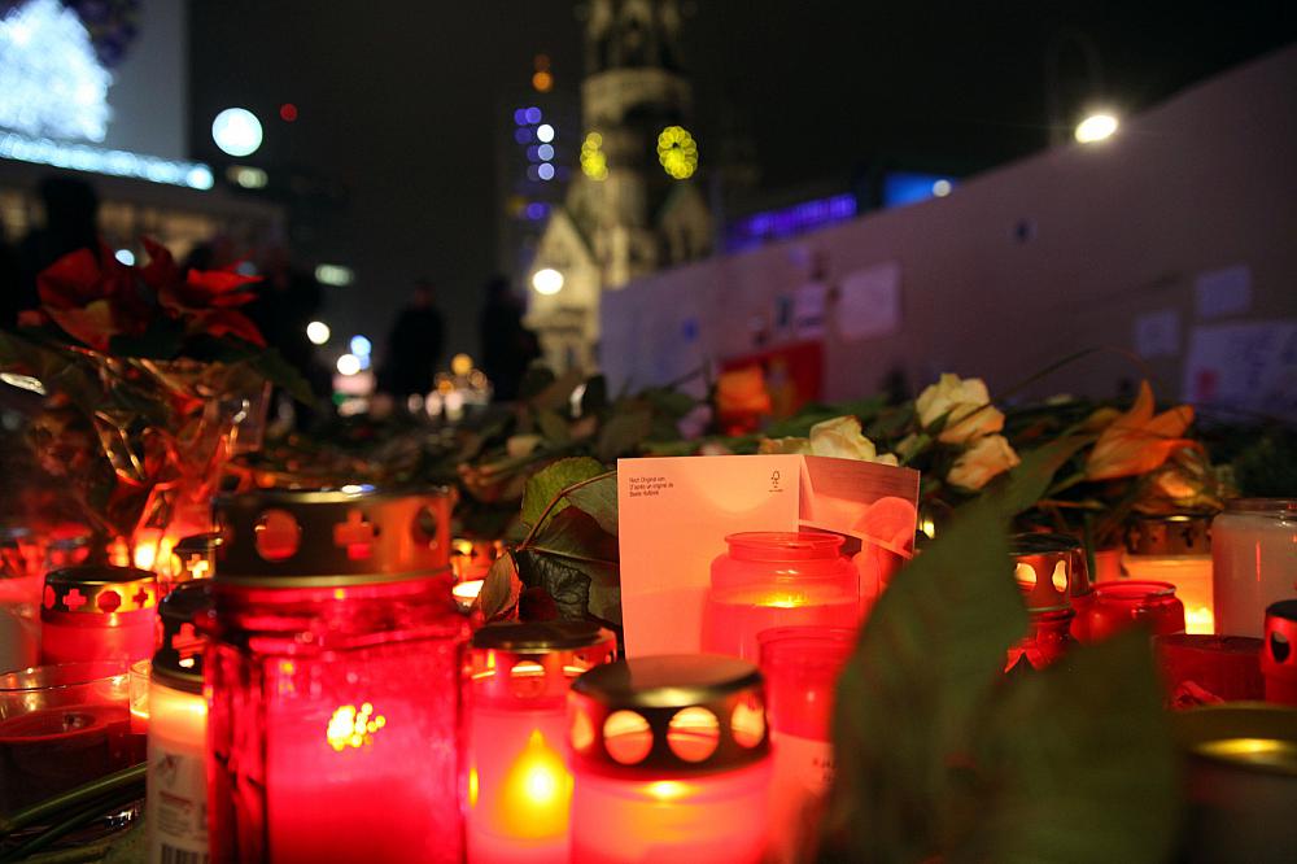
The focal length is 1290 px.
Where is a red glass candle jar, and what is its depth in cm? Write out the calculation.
Pixel: (523, 736)
Edges: (507, 863), (538, 622)
Apparent span = √((538 - 507)² + (863 - 622)²) = 243 px
True span ≈ 8.5 cm
Depth = focal length · true span / apparent span = 1290 · 8.5 / 243 = 45.1 cm
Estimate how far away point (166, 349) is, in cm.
82.1
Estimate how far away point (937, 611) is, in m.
0.386
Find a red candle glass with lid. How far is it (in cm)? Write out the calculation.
Pixel: (777, 588)
Edges: (703, 614), (852, 564)
Apparent span = √((852 - 703)² + (614 - 564)²) = 157 px
True span ≈ 6.4 cm
Depth = focal length · true span / apparent span = 1290 · 6.4 / 157 = 52.6 cm
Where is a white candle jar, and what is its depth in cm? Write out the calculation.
Pixel: (1175, 561)
Edges: (1148, 515), (1214, 632)
Apparent span = √((1214 - 1148)² + (632 - 515)²) = 134 px
True span ≈ 8.2 cm
Depth = focal length · true span / apparent span = 1290 · 8.2 / 134 = 78.9 cm
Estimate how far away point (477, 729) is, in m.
0.456
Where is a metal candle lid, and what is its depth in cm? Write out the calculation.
Pixel: (332, 535)
Edges: (223, 540), (449, 529)
Apparent span = √((449 - 223)² + (540 - 529)²) = 226 px
True span ≈ 7.5 cm
Depth = focal length · true span / apparent span = 1290 · 7.5 / 226 = 42.8 cm
